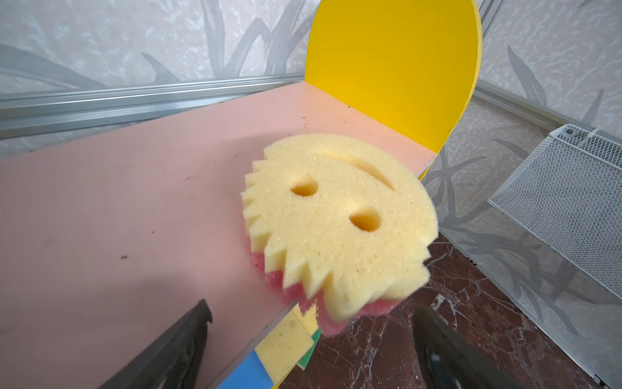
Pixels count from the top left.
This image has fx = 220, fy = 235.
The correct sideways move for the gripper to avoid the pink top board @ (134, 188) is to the right.
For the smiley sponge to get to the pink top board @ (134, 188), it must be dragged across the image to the left.
